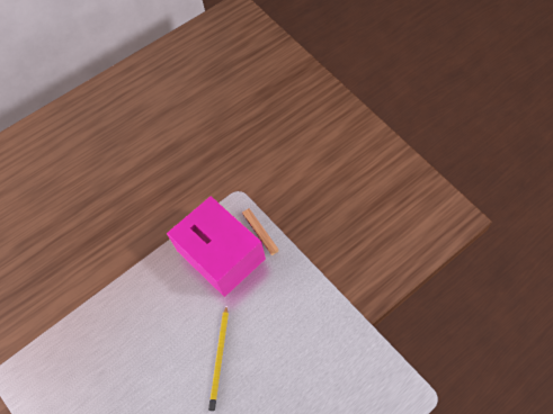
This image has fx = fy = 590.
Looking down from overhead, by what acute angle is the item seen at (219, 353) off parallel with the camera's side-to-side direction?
approx. 84 deg
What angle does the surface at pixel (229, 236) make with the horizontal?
approx. 0 deg
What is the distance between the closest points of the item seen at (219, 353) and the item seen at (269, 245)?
approx. 8 centimeters
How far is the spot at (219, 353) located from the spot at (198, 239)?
approx. 13 centimeters
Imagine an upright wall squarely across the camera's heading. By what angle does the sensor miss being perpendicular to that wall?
approx. 28 deg
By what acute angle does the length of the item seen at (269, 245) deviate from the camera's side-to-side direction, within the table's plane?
approx. 58 deg
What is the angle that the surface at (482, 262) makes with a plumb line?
approx. 90 deg
